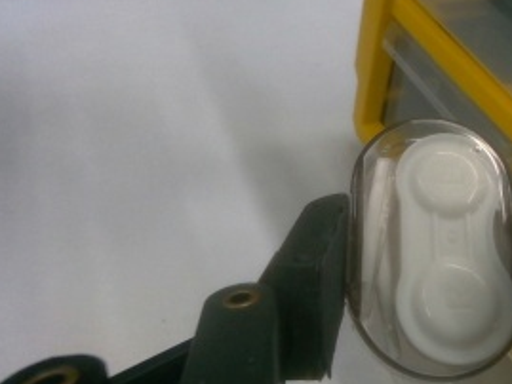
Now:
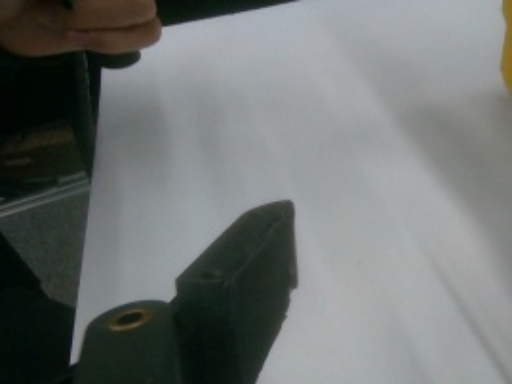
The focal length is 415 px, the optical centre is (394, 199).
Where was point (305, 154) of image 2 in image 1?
[128, 186]
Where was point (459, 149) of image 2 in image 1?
[297, 198]
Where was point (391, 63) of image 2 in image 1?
[250, 89]
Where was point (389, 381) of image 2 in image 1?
out of view
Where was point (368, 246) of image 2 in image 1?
[175, 302]
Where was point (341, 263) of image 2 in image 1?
[140, 321]
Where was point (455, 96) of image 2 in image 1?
[308, 137]
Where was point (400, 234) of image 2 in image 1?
hidden
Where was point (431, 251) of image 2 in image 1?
hidden
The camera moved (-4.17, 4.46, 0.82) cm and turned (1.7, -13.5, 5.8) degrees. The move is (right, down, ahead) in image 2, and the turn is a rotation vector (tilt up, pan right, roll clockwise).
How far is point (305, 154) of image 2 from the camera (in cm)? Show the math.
Same point in image 1: (128, 186)
Lens distortion: small
Corrected for the turn = (128, 186) rotated by (-1.7, 13.5, -5.8) degrees = (250, 219)
Parallax in y = 219 − 154 = 65 px
Pixels from centre = 219 − 199 = 20 px
Depth = (focal length × move down − pixels from centre × move ahead) / parallax = (415 × 4.46 − 20 × 0.82) / 65 = (1850.9 − 16.4) / 65 = 1834.5 / 65 = 28.2 cm
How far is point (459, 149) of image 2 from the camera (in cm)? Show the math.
Same point in image 1: (297, 198)
Lens distortion: small
Corrected for the turn = (297, 198) rotated by (-1.7, 13.5, -5.8) degrees = (397, 215)
Parallax in y = 215 − 149 = 66 px
Pixels from centre = 215 − 199 = 16 px
Depth = (focal length × move down − pixels from centre × move ahead) / parallax = (415 × 4.46 − 16 × 0.82) / 66 = (1850.9 − 13.12) / 66 = 1837.78 / 66 = 27.8 cm
